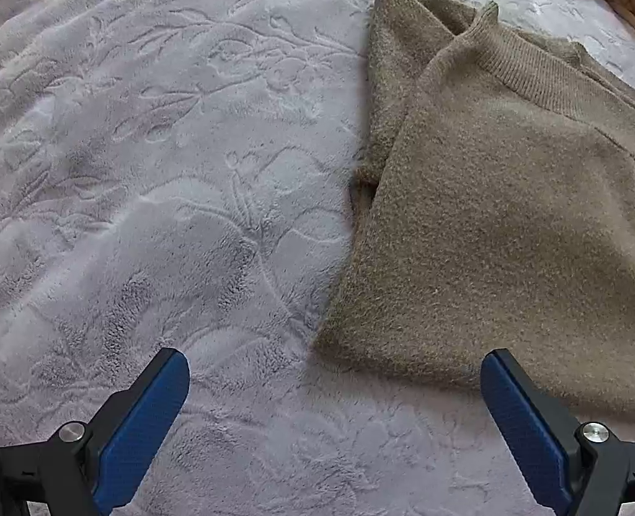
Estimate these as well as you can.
From the viewpoint of this photo, the brown knit sweater located at column 536, row 219 is 192 mm away.
In camera coordinates, pixel column 421, row 75 has a depth of 208 mm.
Seen from the camera, pixel column 575, row 181 lies at a depth of 199 mm.
